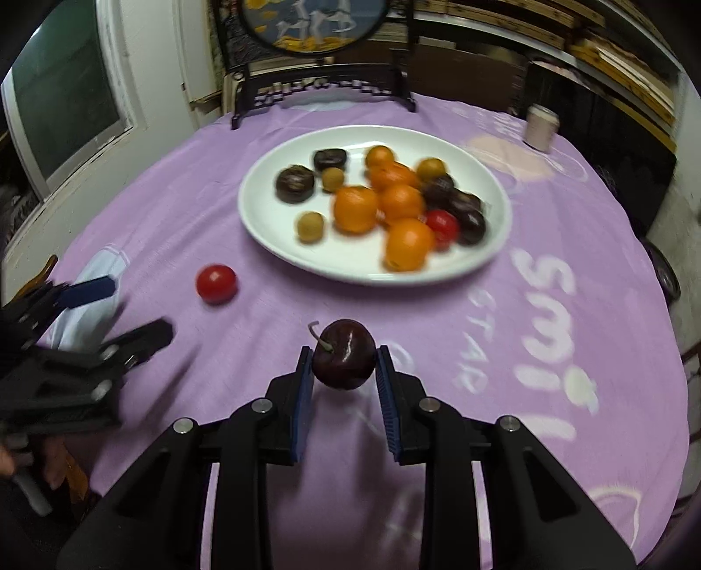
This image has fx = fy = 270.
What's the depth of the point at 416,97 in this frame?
52.9 cm
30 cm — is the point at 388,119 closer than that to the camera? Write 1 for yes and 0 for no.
0
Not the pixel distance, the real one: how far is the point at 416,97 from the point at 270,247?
60.5 cm
